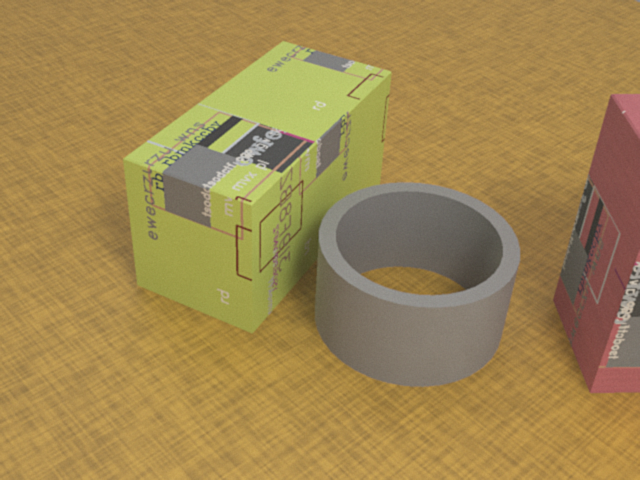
the point at [162, 198] / the box seen at [254, 181] distance - 1.7 inches.
3D dist the point at [146, 101] to the point at [603, 325] - 13.3 inches.
the box seen at [254, 181] camera depth - 14.9 inches.
the point at [580, 381]/the point at [394, 135] closer to camera - The point at [580, 381].
nearer to lens (the point at [191, 433] / the point at [155, 287]) - The point at [191, 433].
the point at [603, 325] distance to camera - 14.8 inches.
measured depth of the point at [146, 101] - 22.8 inches.
lens-to-point at [162, 198] distance - 15.3 inches.
